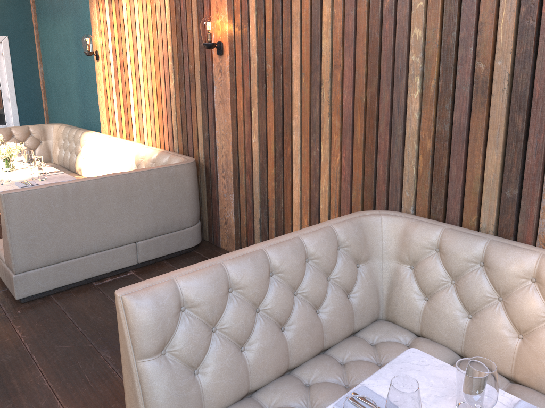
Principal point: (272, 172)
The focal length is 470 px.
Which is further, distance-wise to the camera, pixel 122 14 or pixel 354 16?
pixel 122 14

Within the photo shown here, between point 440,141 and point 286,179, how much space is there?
1328mm

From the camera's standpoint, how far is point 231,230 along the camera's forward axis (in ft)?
14.2

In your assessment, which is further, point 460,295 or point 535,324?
point 460,295

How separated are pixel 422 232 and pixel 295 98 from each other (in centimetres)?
137

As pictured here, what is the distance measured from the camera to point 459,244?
2380 mm

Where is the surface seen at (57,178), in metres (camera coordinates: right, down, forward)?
(-2.05, 0.06, 4.50)

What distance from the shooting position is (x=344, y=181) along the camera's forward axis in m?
3.17

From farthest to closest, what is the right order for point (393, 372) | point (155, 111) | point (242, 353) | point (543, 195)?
1. point (155, 111)
2. point (543, 195)
3. point (242, 353)
4. point (393, 372)

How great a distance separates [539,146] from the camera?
2.21 metres

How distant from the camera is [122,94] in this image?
5.64m

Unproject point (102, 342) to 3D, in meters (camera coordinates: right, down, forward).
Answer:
(-1.08, 1.08, 2.99)

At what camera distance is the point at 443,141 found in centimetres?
257

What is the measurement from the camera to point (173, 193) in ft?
13.7

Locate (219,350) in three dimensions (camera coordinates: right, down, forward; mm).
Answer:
(-222, 748, 1974)

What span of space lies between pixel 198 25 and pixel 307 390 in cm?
319

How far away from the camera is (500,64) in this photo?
2286 mm

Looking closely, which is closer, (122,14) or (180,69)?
(180,69)

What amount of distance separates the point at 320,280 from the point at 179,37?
3.00m

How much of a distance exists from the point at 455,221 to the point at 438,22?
1081 millimetres

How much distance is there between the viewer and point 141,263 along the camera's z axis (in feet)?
13.4

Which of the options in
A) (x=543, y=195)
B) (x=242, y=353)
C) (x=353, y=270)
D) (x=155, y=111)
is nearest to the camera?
(x=242, y=353)

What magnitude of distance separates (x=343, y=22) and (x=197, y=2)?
169cm
